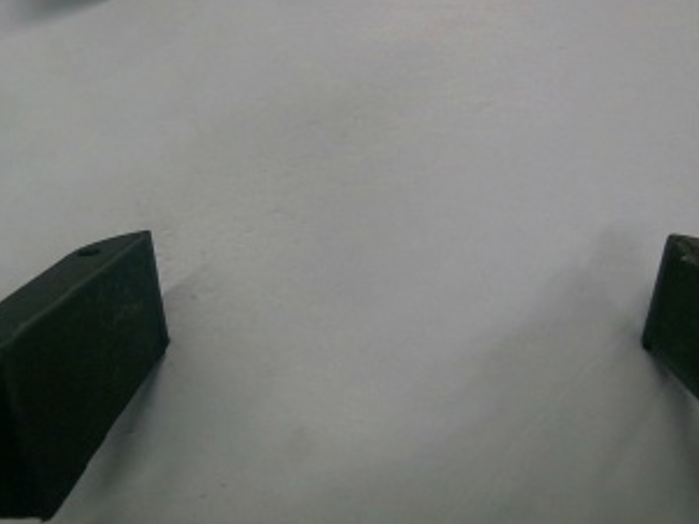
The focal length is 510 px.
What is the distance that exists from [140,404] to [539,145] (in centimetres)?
10.1

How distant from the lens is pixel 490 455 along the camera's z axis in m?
0.089

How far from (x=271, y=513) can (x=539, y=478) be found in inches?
1.85

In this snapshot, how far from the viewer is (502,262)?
0.104m

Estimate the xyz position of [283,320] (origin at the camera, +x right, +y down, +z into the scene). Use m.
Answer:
(-0.013, 0.011, 0.100)

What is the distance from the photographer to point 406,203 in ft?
0.361

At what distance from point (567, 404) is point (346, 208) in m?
0.059

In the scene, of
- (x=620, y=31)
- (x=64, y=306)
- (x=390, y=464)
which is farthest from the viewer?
(x=620, y=31)

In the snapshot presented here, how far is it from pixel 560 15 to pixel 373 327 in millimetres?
101

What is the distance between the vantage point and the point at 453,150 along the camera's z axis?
116 millimetres

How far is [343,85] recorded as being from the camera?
0.407 feet

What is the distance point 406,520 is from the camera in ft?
0.279

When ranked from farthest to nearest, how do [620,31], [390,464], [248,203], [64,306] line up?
1. [620,31]
2. [248,203]
3. [390,464]
4. [64,306]

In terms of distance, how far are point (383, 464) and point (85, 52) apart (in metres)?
0.121

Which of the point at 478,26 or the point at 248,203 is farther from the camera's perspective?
the point at 478,26

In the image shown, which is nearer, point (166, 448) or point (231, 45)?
point (166, 448)

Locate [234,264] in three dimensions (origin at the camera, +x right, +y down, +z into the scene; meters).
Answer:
(-0.024, 0.000, 0.105)

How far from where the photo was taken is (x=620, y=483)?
86 mm

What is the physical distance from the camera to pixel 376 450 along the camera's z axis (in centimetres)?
9.0

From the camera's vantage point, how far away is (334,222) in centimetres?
10.9

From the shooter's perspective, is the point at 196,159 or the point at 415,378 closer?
the point at 415,378

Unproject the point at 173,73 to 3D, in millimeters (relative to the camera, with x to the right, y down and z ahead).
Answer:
(-43, -46, 126)

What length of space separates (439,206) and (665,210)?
5.1 cm
